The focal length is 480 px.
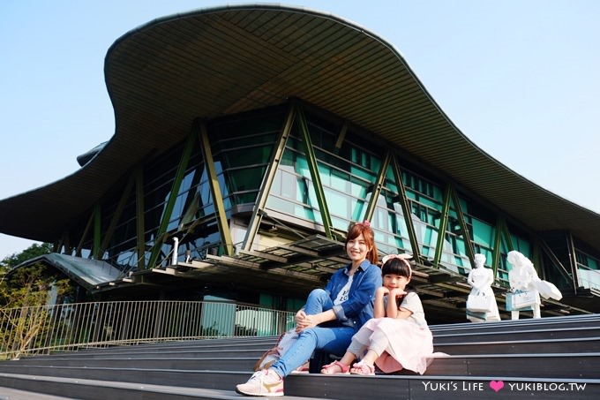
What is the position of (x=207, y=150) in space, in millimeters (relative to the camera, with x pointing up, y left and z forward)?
(1882, 3513, 18328)

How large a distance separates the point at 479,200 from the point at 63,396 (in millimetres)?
24483

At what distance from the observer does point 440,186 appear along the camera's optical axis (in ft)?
79.7

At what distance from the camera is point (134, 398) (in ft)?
13.6

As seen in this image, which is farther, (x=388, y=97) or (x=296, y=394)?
(x=388, y=97)

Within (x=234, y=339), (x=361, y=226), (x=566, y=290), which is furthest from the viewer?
(x=566, y=290)

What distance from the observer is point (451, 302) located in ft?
72.1

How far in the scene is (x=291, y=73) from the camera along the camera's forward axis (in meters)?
16.2

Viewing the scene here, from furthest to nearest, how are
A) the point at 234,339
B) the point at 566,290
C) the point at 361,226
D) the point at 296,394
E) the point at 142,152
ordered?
the point at 566,290, the point at 142,152, the point at 234,339, the point at 361,226, the point at 296,394

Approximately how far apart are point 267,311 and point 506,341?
44.6 ft

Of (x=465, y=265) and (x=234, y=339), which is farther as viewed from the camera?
(x=465, y=265)

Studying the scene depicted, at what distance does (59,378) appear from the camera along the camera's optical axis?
6.29m

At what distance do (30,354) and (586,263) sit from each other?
106ft

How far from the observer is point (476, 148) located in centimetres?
2069

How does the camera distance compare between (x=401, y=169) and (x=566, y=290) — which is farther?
(x=566, y=290)

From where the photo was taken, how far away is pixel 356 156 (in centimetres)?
2059

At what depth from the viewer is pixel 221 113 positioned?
18.6 meters

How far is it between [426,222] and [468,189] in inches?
163

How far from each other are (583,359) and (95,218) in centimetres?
2706

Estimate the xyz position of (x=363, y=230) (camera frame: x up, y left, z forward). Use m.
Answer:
(-0.27, -0.56, 4.30)

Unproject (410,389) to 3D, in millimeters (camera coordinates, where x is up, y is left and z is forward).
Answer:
(-1194, -697, 3029)

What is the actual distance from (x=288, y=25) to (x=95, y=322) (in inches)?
399

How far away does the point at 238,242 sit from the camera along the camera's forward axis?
1695cm
